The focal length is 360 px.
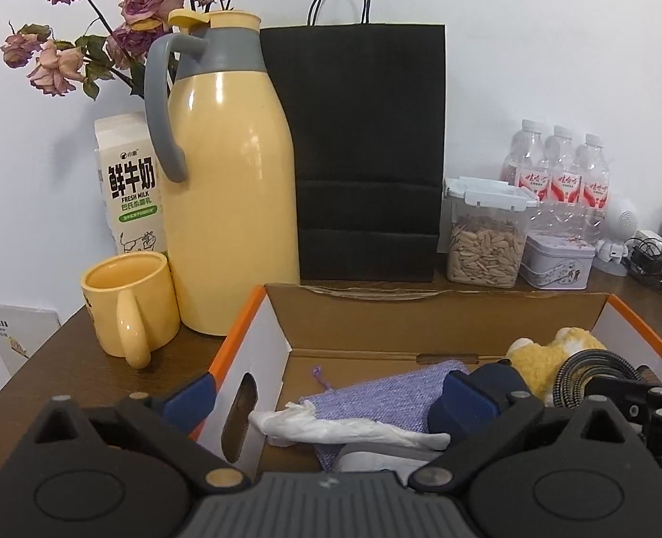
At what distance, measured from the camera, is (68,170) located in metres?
0.541

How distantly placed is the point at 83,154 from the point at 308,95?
18.06 inches

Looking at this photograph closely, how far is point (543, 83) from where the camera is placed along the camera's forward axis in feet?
1.442

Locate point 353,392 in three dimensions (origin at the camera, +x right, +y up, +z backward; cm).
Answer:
(1.7, -9.3, -25.6)

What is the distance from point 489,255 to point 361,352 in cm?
23.0

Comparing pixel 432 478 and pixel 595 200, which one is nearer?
pixel 432 478

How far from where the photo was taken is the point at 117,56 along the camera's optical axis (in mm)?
351

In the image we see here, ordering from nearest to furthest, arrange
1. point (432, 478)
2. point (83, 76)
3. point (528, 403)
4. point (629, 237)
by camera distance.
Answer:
point (432, 478), point (528, 403), point (83, 76), point (629, 237)

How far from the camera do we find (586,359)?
0.646 feet

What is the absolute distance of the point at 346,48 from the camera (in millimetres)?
365

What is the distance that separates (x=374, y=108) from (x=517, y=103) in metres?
0.260

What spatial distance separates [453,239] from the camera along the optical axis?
435 mm

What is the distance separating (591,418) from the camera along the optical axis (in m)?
0.070

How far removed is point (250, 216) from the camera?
1.016 feet

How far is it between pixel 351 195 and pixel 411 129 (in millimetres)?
108

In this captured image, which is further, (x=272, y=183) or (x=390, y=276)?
(x=390, y=276)

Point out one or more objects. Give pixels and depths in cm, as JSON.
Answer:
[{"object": "black paper bag", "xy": [371, 157], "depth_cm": 41.1}, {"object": "purple cloth pouch", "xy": [380, 396], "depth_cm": 25.3}, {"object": "yellow mug", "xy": [132, 301], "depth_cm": 27.0}, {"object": "yellow thermos", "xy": [232, 181], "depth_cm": 29.2}, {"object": "open cardboard box", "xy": [428, 315], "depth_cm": 28.7}, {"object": "milk carton", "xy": [129, 181], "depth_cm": 37.2}]

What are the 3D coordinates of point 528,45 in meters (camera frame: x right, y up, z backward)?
(0.309, 0.357, -0.417)
